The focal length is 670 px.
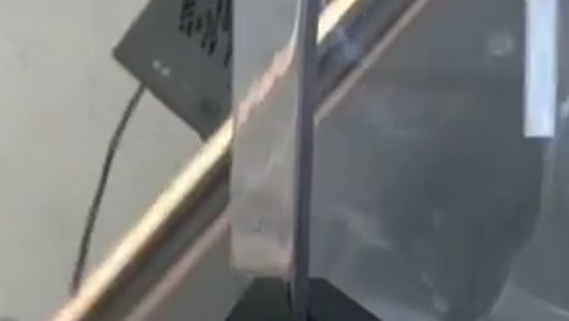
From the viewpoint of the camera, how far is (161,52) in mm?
652

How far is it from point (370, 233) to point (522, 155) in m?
0.084

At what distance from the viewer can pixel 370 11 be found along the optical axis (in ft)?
1.114

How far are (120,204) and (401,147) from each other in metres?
1.034

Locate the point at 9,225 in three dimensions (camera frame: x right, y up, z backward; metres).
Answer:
(-0.576, -0.135, -1.347)

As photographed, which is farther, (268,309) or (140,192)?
(140,192)

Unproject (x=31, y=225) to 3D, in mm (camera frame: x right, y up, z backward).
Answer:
(-523, -134, -1336)

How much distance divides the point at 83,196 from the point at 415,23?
108.7 centimetres

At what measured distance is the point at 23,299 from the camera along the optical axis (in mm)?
1331

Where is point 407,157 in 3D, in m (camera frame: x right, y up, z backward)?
(0.061, 0.001, -0.339)

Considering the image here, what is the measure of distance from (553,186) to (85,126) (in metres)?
1.121

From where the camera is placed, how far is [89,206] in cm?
131.1

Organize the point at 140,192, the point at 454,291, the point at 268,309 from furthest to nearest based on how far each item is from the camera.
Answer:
the point at 140,192 > the point at 454,291 > the point at 268,309

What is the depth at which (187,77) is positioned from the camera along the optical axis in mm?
631

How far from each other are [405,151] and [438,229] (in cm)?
4.2

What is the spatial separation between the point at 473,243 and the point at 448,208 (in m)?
0.021

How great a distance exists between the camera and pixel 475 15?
0.341 meters

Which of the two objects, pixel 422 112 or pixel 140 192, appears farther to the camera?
pixel 140 192

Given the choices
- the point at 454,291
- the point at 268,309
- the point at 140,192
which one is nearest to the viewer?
the point at 268,309

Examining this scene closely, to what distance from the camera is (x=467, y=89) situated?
33.9 centimetres

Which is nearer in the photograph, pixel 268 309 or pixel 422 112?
pixel 268 309

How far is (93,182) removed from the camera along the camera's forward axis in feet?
4.298

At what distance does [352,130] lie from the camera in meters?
0.341
